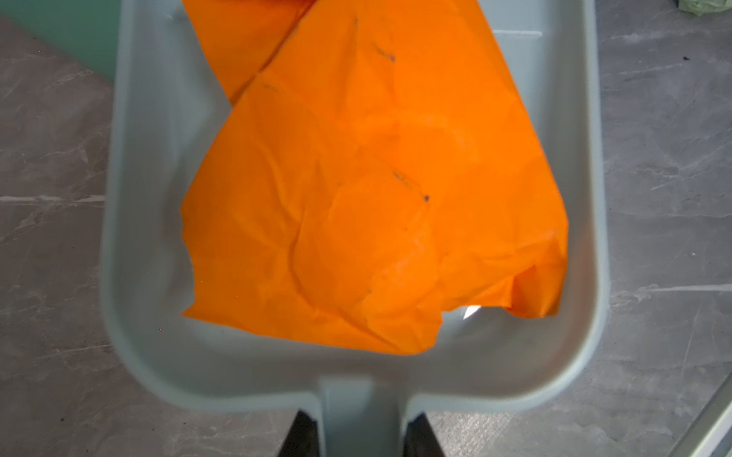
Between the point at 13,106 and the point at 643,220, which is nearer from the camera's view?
the point at 643,220

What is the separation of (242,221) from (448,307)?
2.01 inches

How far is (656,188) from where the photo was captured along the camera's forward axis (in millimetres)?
267

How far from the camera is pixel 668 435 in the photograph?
9.77 inches

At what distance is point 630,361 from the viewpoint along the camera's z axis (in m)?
0.254

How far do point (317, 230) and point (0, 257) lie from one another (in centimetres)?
38.5

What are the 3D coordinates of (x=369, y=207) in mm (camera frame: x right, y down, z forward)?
(1, -4, 69)

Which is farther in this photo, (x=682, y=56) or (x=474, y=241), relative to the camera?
(x=682, y=56)

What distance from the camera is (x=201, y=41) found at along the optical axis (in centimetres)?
8.2

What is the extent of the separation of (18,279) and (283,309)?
35.8 cm

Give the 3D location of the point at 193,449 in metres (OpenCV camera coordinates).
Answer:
(-0.137, 0.163, 0.261)

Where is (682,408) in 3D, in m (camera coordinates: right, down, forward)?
(0.234, 0.124, 0.250)

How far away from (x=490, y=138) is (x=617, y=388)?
27.1cm

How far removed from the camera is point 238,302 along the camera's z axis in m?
0.074

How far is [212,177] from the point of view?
0.240 ft

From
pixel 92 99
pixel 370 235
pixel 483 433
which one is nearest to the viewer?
pixel 370 235

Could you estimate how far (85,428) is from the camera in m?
0.267

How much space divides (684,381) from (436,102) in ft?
1.029

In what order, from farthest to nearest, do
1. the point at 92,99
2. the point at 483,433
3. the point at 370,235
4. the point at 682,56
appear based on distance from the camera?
the point at 92,99 > the point at 682,56 > the point at 483,433 > the point at 370,235

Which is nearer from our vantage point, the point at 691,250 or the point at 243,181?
the point at 243,181

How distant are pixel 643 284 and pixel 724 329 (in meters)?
0.063

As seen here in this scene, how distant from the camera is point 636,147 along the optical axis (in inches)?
10.67

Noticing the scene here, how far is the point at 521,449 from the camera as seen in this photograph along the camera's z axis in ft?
0.824
